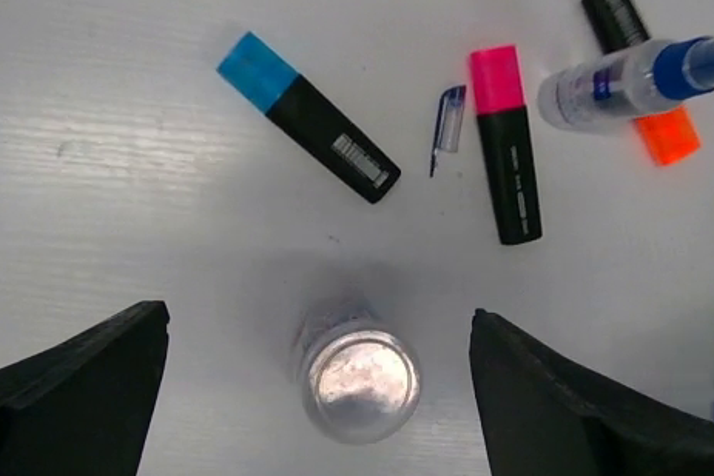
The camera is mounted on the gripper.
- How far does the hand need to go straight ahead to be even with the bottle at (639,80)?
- around 5.3 inches
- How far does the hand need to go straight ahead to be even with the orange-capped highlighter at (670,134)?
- around 7.2 inches
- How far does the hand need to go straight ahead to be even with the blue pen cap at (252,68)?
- around 6.7 inches
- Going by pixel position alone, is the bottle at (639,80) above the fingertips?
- yes
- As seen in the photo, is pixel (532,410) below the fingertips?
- yes
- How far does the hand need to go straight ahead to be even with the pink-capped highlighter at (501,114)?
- around 6.8 inches
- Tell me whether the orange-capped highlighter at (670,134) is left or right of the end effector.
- right
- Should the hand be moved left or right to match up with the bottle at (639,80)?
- right
